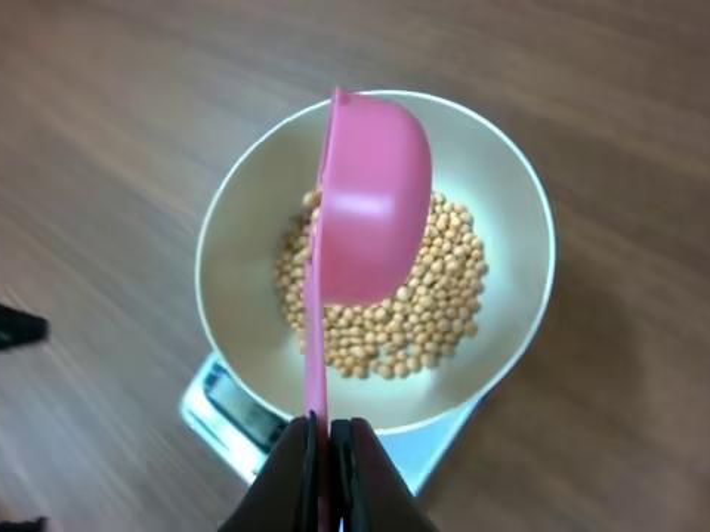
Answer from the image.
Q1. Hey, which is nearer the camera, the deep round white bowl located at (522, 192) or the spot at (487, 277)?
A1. deep round white bowl located at (522, 192)

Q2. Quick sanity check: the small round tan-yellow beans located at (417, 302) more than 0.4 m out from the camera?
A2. no

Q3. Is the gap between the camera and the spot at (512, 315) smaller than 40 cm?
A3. yes

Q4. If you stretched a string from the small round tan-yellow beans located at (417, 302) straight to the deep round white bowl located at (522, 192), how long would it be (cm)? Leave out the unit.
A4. 7.9

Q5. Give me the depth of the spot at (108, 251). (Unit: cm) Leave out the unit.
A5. 38.6

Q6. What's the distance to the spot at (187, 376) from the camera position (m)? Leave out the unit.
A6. 0.334

